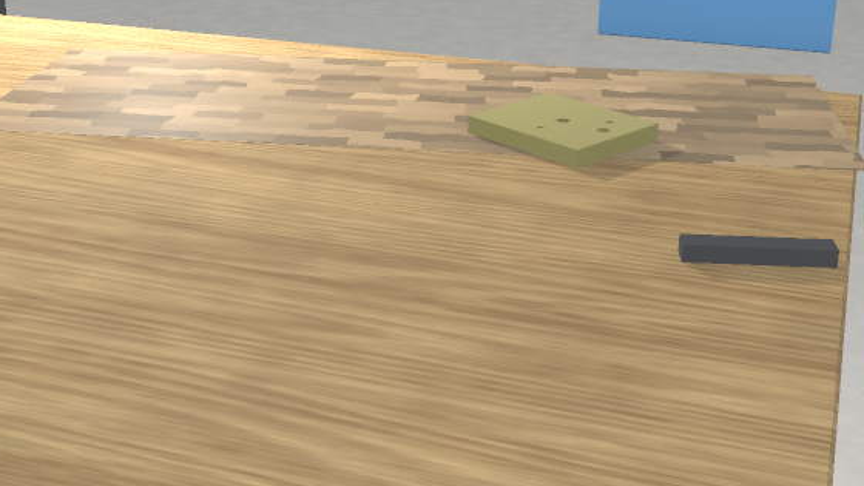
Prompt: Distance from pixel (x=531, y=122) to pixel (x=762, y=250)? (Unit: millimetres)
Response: 214

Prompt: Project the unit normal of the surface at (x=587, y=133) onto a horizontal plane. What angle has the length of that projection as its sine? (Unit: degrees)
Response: 0

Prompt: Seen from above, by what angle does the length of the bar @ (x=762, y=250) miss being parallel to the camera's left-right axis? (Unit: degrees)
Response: 3

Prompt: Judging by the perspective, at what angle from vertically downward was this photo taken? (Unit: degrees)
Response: 67

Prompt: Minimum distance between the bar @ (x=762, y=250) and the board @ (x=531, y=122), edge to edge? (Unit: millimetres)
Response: 127

